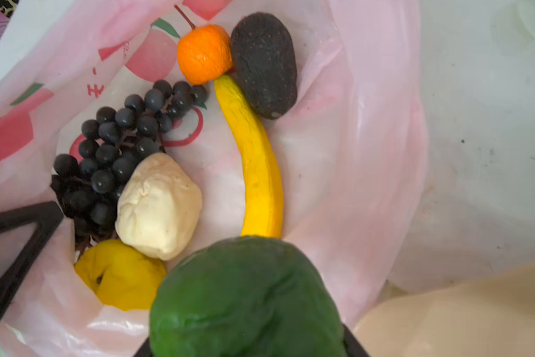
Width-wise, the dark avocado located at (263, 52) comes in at five centimetres.
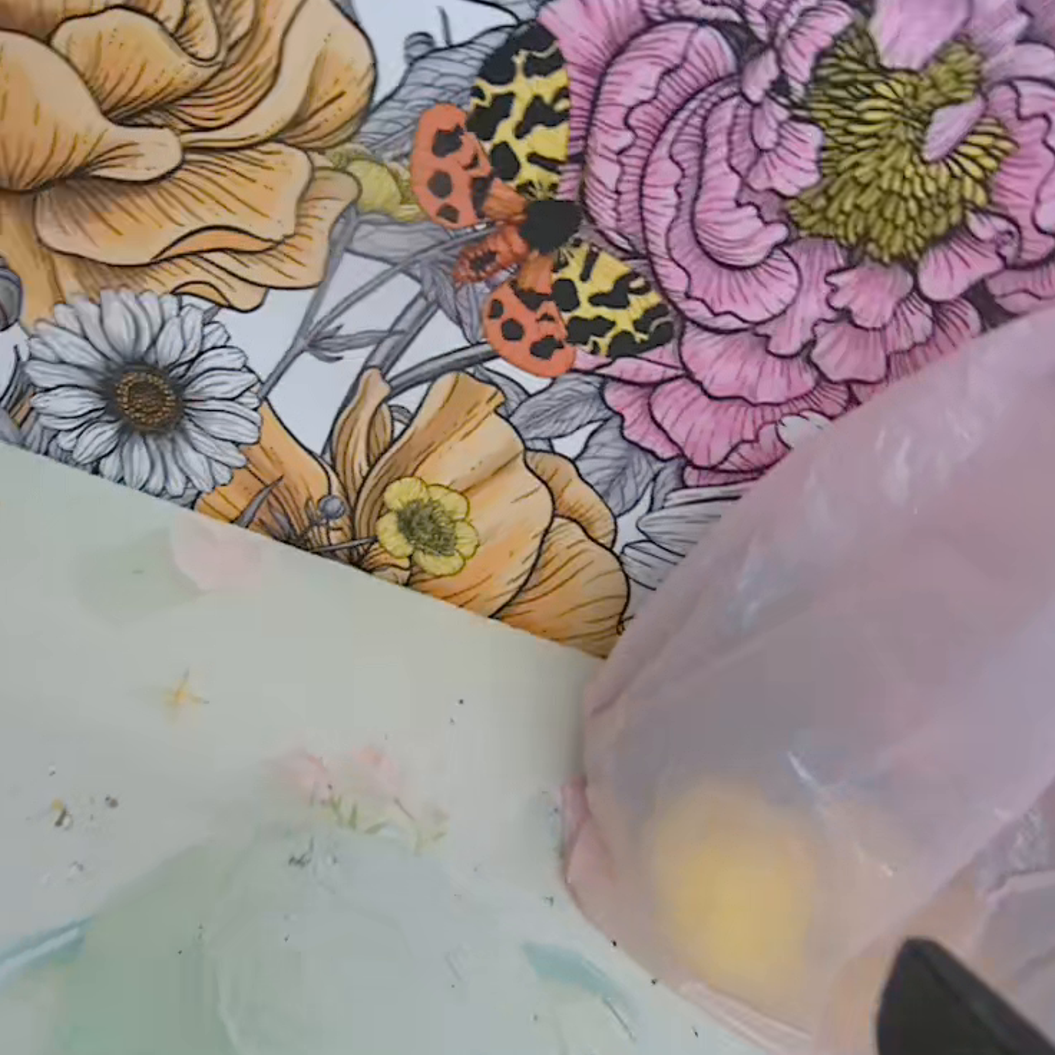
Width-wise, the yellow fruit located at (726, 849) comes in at six centimetres.
